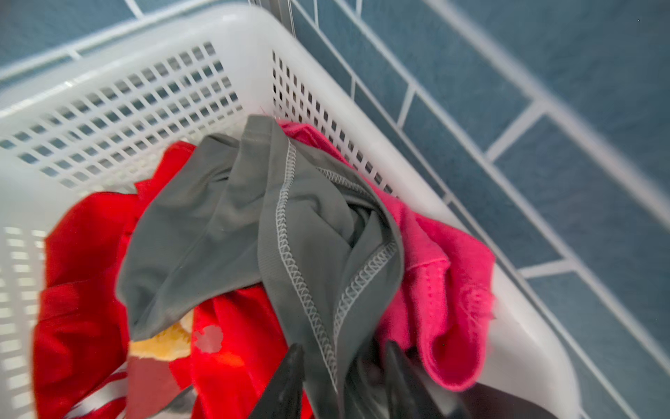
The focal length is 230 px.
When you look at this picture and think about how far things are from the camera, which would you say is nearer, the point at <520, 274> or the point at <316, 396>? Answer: point at <316, 396>
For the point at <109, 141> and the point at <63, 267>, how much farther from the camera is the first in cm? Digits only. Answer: 3.6
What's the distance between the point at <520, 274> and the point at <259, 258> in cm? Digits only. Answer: 16.8
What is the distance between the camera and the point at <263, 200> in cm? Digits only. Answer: 15.8
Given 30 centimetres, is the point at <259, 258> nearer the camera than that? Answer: yes
